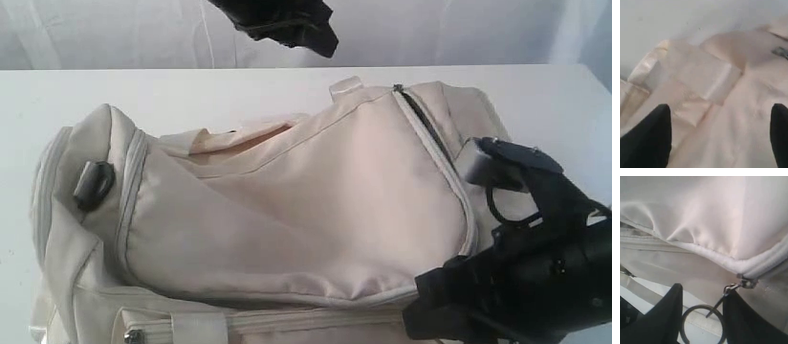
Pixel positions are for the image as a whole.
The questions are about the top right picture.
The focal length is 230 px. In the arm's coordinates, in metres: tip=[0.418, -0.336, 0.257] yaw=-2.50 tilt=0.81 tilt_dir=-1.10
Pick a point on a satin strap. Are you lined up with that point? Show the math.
Satin strap: at (690, 74)
Going straight down, the gripper lands at: (695, 144)
Offset right in the image ~ -0.010 m
Offset up in the image ~ 0.075 m
Image right, in the arm's axes = (cos(yaw), sin(yaw)) = (cos(-2.50), sin(-2.50)) = (-0.801, -0.598)
Image up, in the arm's axes = (-sin(yaw), cos(yaw)) = (0.598, -0.801)
Move = offset right * image right + offset up * image up = -0.010 * (-0.801, -0.598) + 0.075 * (0.598, -0.801) = (0.053, -0.054) m
Goal = tip + move = (0.418, -0.336) + (0.053, -0.054) = (0.471, -0.390) m
Length of the move = sqrt(0.053**2 + (-0.054)**2) = 0.076 m
Lined up (within 0.02 m)? 0.076 >= 0.02, so no
